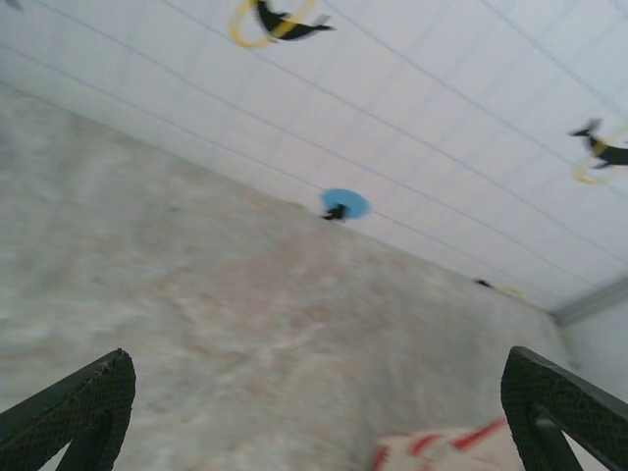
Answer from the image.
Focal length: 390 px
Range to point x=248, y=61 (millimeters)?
That's 479 mm.
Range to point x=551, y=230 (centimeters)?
About 70.5 cm from the camera.
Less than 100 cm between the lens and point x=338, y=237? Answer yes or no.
Yes.
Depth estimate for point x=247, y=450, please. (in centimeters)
Point x=247, y=450 sits about 38.3 cm away.
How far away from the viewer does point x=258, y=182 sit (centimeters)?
62.7 cm or so.
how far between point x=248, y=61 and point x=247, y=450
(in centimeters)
~44.5 cm
